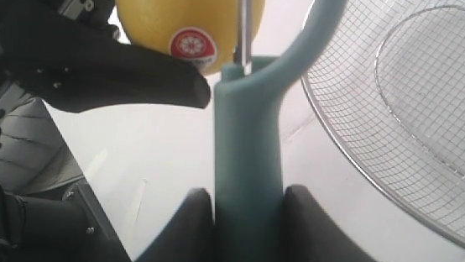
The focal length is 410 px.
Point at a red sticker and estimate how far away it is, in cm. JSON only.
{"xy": [192, 44], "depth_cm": 15.6}
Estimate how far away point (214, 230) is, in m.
0.11
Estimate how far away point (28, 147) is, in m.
0.76
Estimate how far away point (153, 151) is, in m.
0.52
